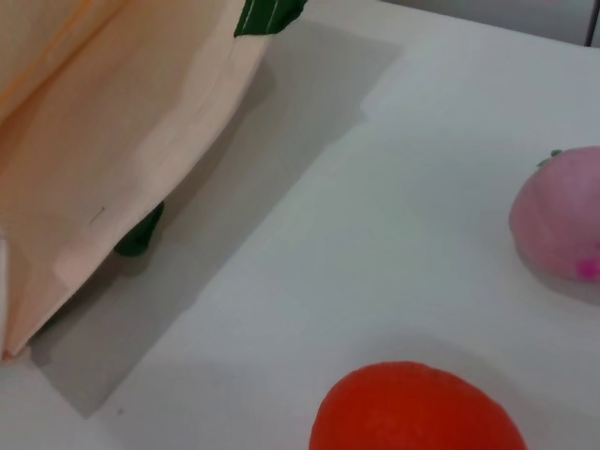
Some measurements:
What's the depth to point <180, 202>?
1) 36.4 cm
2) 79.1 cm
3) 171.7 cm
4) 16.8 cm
1
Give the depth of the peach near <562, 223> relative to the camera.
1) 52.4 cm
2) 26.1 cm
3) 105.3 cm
2
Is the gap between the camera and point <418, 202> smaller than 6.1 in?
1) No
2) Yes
1
